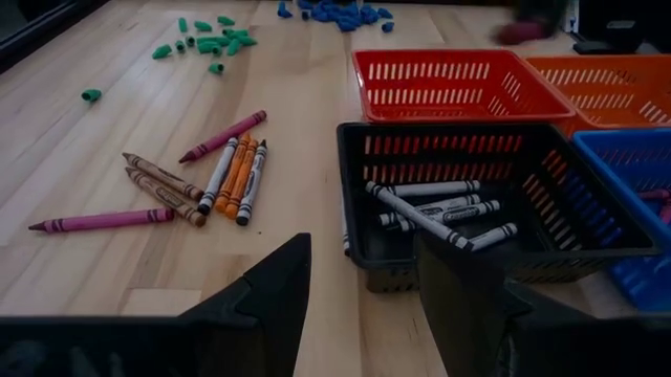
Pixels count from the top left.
the black basket at column 493, row 208 sideways distance from gripper = 10.2 cm to the right.
